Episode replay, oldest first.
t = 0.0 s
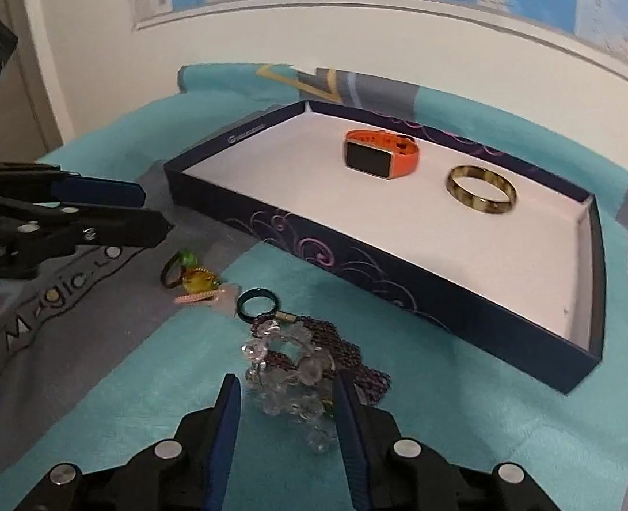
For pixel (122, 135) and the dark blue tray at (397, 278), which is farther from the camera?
Pixel (122, 135)
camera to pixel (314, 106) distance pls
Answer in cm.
35.3 centimetres
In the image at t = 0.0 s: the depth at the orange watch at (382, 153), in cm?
26.4 centimetres
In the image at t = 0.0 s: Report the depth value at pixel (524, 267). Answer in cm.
20.0 centimetres
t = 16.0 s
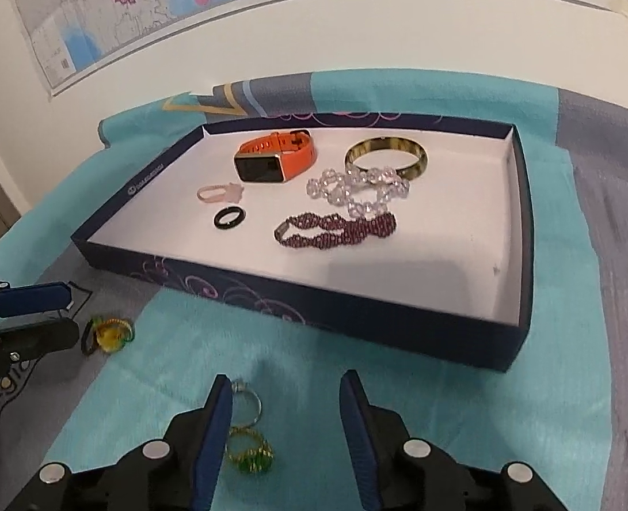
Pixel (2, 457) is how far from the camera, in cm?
12.5 centimetres
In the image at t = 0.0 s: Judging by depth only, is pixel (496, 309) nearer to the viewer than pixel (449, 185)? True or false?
True
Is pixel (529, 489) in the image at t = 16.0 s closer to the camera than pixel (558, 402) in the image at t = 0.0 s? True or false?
True
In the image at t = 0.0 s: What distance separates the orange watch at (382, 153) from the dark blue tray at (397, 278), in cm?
13.3 centimetres
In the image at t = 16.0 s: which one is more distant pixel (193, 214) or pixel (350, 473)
Pixel (193, 214)
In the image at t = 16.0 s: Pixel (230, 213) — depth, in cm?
24.9 centimetres
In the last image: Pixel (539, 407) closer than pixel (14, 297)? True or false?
True
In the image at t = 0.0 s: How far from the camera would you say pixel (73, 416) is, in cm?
12.6 centimetres
